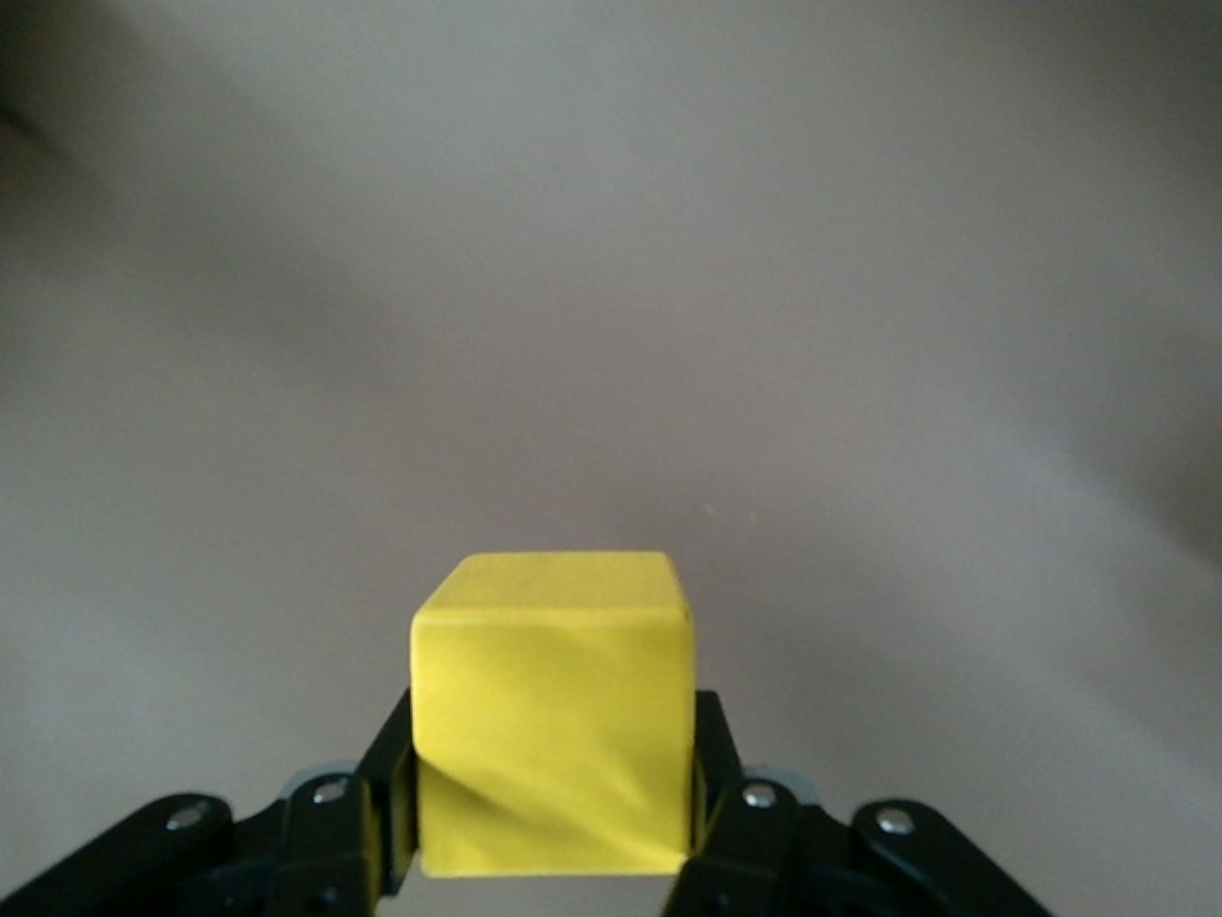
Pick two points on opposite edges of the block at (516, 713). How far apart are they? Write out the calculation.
Actual span ≈ 5.0 cm
Opposite edges: (413, 715), (694, 712)
Span in pixels = sqrt((694 - 413)^2 + (715 - 712)^2) = 281 px
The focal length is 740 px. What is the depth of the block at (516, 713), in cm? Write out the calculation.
Depth = focal length * actual span / span in pixels = 740 * 5.0 / 281 = 13.2 cm
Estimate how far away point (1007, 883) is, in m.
0.094
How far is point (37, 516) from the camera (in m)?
0.497
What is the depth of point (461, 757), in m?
0.131
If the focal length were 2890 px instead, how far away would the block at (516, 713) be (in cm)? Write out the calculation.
Depth = focal length * actual span / span in pixels = 2890 * 5.0 / 281 = 51.4 cm
